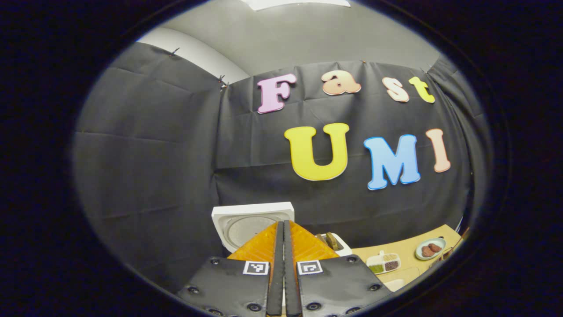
the point at x=170, y=190 range from camera: 54.9 cm
measured depth of the point at x=326, y=174: 67.8 cm
more remote of the point at x=210, y=123 and the point at x=365, y=237: the point at x=210, y=123
distance between the point at x=170, y=190 and the point at x=277, y=82: 101.9 cm
deeper object, the point at x=248, y=135 vs the point at x=341, y=98: the point at x=248, y=135
depth to the point at x=277, y=82: 84.7 cm
est. distance the point at x=365, y=237 to the point at x=341, y=98: 91.2 cm
range the point at x=248, y=135 to the point at x=326, y=174: 52.6 cm
